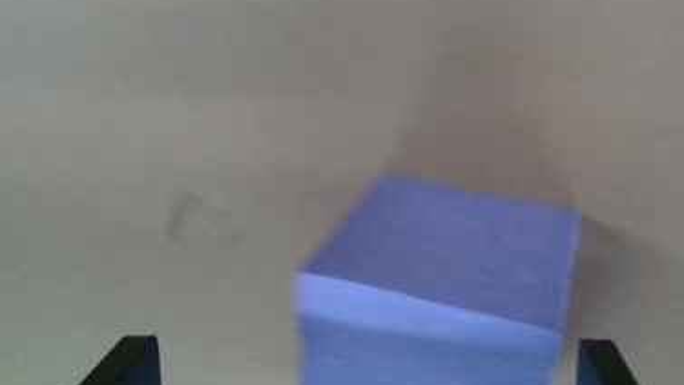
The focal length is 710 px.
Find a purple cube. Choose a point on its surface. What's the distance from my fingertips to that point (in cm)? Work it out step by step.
Where the fingertips would meet: pixel (368, 379), depth: about 16.4 cm
Purple cube: pixel (435, 367), depth: about 15.0 cm
Ahead = object depth - fingertip depth = 15.0 - 16.4 = -1.4 cm
Right of the fingertips: about 1.5 cm
Down from the fingertips: about -0.8 cm
Total distance = sqrt(ahead^2 + right^2 + down^2) = sqrt((-1.4)^2 + 1.5^2 + (-0.8)^2) = 2.2 cm
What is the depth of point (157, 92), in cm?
22.3
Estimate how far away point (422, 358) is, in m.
0.151
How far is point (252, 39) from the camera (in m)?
0.209
